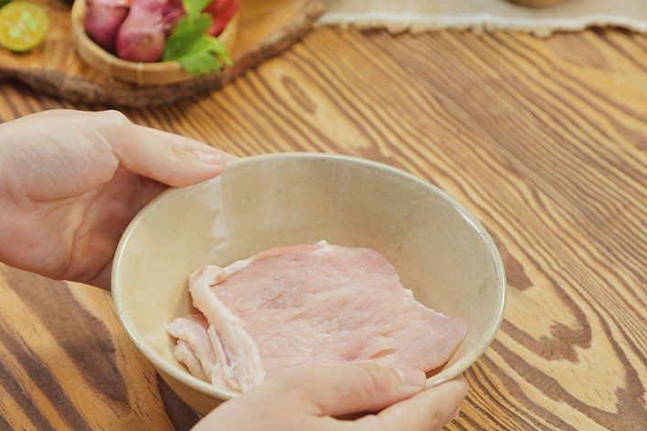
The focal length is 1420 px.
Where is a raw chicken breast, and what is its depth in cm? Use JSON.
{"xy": [307, 317], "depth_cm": 58.5}
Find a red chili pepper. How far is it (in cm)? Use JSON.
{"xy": [233, 2], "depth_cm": 74.4}
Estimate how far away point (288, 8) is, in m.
0.78
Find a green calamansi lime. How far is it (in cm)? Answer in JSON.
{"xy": [20, 26], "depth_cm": 75.2}
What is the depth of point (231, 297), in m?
0.59
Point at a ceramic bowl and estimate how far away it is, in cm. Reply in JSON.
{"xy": [295, 219], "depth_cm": 61.5}
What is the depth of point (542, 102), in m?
0.73
